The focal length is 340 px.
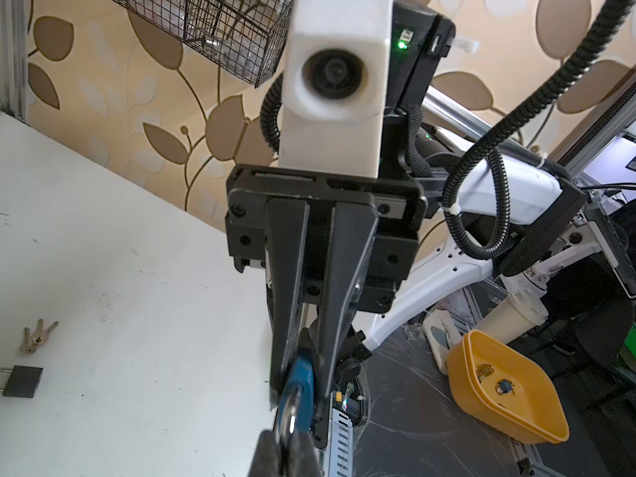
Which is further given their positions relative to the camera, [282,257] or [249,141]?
[249,141]

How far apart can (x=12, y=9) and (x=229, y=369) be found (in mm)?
736

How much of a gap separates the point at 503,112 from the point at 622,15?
0.565 meters

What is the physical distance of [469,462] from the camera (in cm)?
60.5

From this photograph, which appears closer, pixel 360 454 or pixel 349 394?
pixel 360 454

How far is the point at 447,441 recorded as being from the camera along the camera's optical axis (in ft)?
2.018

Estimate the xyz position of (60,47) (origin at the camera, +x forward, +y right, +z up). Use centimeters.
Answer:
(64.7, -52.1, 35.8)

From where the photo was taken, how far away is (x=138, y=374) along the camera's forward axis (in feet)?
1.367

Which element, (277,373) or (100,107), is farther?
(100,107)

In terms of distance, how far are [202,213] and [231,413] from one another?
477 mm

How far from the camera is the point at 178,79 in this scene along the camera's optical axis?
65.8 cm

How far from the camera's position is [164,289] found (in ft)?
1.756

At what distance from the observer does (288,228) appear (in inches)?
5.89

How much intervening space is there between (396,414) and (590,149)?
0.541 meters

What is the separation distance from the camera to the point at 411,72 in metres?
0.210

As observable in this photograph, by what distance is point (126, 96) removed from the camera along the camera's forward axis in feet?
2.234

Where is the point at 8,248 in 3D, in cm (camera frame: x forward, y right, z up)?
(44.5, -45.4, -1.4)
